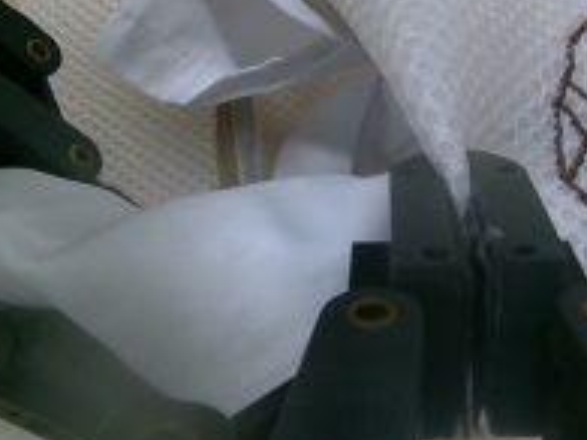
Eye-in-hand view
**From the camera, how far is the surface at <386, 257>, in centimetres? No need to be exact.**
about 9 cm

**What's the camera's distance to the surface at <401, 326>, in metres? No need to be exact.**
about 0.07 m

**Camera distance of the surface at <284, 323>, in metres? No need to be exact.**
about 0.09 m

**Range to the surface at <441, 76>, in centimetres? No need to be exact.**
about 12 cm

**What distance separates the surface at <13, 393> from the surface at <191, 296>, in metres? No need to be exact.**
about 0.03 m

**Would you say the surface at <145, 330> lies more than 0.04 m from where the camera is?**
yes

